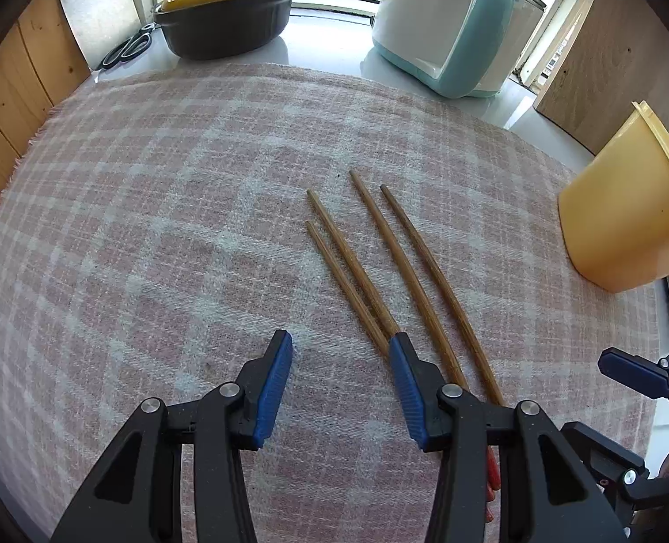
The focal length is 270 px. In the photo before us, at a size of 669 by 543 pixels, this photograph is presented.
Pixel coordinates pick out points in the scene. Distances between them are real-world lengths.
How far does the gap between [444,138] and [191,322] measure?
219 millimetres

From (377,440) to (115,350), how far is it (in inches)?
5.86

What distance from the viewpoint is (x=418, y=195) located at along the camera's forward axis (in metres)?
0.16

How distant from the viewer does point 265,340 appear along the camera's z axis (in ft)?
0.41

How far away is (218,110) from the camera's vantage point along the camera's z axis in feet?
0.57

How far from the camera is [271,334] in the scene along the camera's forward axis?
0.13 m

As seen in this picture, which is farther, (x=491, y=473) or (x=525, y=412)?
(x=491, y=473)

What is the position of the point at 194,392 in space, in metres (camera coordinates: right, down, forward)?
(-0.070, 0.060, 0.112)

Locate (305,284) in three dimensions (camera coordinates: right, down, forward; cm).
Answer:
(-1.4, 0.6, 13.7)

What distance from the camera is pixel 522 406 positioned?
0.203 ft

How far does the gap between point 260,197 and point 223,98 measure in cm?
11.6

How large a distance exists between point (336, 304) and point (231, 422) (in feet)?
0.26

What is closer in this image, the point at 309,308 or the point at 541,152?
the point at 309,308

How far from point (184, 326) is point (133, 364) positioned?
0.04 m

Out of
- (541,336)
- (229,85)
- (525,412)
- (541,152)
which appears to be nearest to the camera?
(525,412)

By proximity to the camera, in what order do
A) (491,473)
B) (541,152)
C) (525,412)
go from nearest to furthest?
(525,412) → (491,473) → (541,152)

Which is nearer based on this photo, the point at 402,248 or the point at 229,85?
the point at 402,248

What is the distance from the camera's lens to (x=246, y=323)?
127 mm

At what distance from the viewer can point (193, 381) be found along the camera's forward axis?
114 millimetres

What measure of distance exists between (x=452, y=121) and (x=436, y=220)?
0.12 metres

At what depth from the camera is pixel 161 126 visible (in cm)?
16.4

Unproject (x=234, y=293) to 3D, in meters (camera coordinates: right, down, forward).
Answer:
(-0.051, 0.011, 0.131)

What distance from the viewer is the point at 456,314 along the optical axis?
139mm
